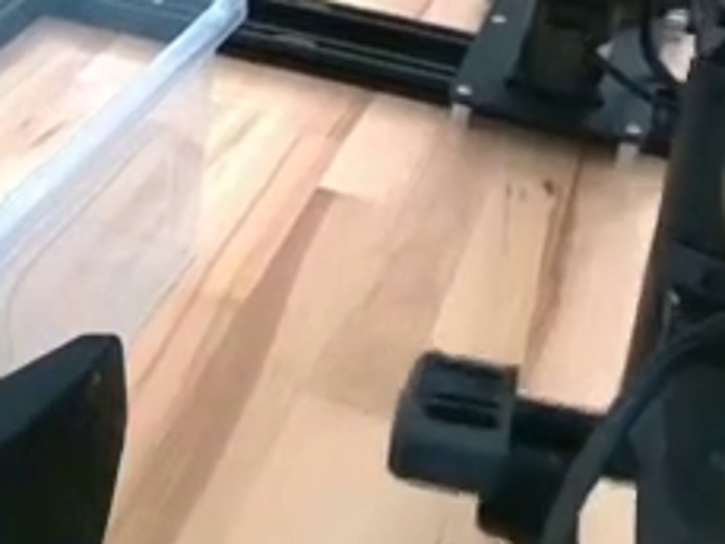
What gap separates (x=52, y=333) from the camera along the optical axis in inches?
15.81

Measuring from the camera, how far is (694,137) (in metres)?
0.229

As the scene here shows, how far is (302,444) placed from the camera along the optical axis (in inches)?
17.66

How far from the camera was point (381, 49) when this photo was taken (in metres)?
0.698

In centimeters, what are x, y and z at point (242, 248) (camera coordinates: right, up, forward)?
(-6.3, 1.3, 54.5)

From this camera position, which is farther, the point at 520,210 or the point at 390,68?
the point at 390,68

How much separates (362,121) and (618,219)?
171 millimetres

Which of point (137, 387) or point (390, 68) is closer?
point (137, 387)

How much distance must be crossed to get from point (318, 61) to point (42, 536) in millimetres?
618

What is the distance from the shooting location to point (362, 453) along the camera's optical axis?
0.449 metres

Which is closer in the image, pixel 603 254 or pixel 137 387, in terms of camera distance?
pixel 137 387

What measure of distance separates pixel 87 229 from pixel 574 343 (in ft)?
0.808

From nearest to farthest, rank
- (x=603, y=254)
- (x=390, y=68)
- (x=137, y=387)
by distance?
(x=137, y=387) → (x=603, y=254) → (x=390, y=68)

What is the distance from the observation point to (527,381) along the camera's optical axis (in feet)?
1.609

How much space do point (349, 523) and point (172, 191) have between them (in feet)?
0.559

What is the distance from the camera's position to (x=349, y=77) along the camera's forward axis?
2.229 ft

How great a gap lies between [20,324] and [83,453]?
11.48 inches

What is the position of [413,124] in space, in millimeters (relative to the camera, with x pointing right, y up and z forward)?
(32, 94, 648)

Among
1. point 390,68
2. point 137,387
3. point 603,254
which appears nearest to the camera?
point 137,387

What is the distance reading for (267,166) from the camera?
1.975 ft

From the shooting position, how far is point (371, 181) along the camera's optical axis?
60.0 centimetres

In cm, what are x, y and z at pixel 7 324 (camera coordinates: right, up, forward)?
(-12.4, -1.8, 36.1)

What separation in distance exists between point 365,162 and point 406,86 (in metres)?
0.085
